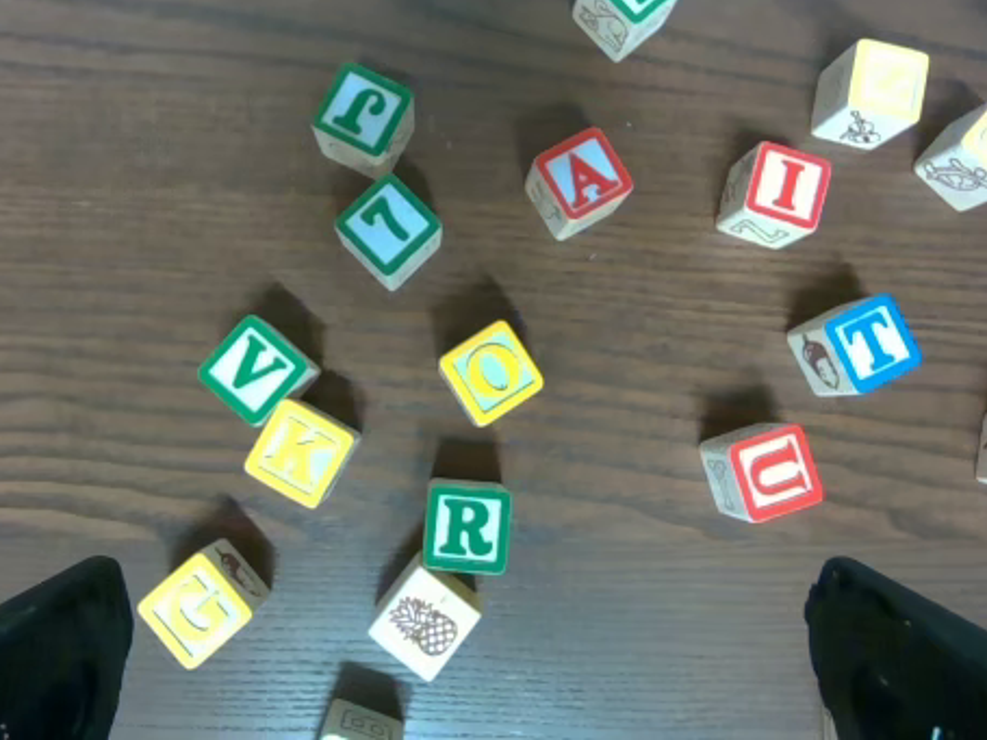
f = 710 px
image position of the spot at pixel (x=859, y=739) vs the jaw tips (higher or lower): lower
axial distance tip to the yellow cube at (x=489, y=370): 6.3 in
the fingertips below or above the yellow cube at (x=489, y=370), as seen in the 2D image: below
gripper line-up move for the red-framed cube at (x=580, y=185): right 1.8 in; up 0.4 in
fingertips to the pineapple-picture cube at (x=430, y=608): 6.5 in
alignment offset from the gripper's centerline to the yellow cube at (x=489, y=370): right 0.4 in; down 1.9 in
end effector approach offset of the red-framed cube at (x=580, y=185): 7.8 in
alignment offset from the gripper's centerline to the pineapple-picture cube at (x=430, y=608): left 0.4 in; down 4.7 in
